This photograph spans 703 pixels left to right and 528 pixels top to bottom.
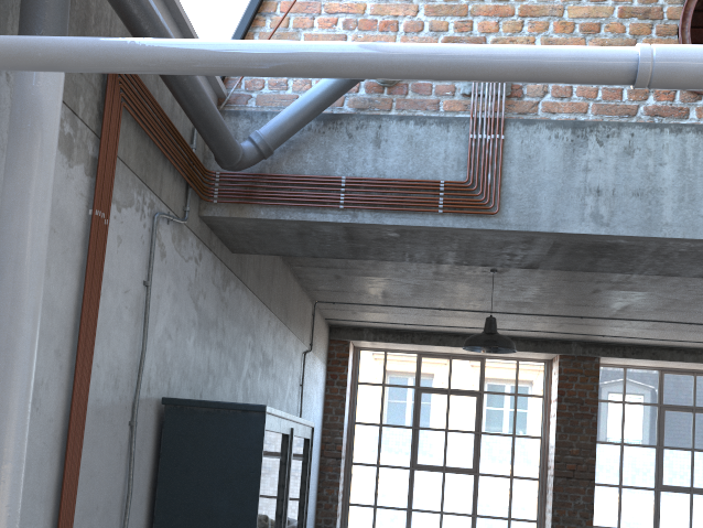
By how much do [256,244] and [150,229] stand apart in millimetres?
1725

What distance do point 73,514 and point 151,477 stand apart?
4.20 ft

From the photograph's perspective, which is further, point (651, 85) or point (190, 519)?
point (190, 519)

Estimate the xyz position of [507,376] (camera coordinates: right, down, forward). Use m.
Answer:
(2.29, 1.67, 14.58)

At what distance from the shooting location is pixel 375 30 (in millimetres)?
6127

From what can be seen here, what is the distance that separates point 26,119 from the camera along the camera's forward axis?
287 centimetres

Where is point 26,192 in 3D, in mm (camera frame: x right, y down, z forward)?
(-953, -212, 2826)

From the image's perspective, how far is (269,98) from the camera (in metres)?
6.09

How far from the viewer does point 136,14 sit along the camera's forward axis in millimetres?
3807

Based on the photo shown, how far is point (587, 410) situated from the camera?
44.7ft

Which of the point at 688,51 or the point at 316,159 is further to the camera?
the point at 316,159

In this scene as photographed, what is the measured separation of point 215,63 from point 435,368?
40.5 feet

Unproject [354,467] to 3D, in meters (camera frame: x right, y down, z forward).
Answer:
(0.04, 3.04, 14.46)

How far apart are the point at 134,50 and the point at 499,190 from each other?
3422 mm

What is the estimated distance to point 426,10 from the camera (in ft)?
20.1

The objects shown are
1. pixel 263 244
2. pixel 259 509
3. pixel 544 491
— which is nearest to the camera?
pixel 259 509

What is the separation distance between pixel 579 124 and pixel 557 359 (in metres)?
8.62

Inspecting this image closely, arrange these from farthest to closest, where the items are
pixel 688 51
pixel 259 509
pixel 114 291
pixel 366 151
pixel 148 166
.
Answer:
1. pixel 366 151
2. pixel 259 509
3. pixel 148 166
4. pixel 114 291
5. pixel 688 51

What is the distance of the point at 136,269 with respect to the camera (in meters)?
4.67

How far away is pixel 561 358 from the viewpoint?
1380 centimetres

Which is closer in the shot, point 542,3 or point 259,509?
point 259,509

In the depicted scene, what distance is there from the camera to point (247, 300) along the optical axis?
759 cm

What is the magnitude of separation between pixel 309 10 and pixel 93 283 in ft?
9.47
